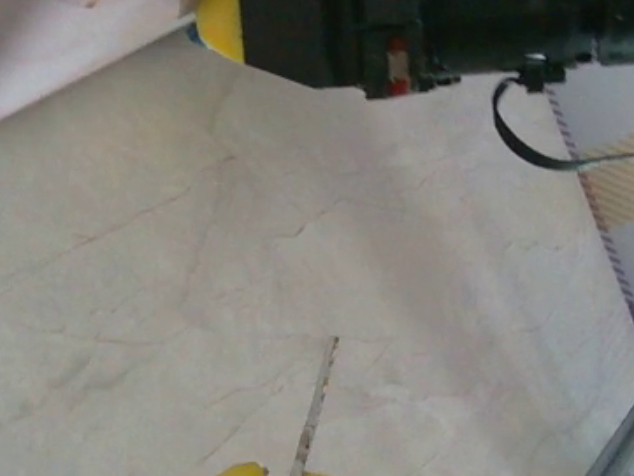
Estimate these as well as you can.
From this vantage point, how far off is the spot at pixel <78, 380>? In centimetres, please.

24.5 centimetres

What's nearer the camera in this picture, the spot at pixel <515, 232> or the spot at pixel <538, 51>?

The spot at pixel <538, 51>

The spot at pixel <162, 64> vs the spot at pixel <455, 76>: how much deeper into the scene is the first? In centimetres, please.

5.7 centimetres

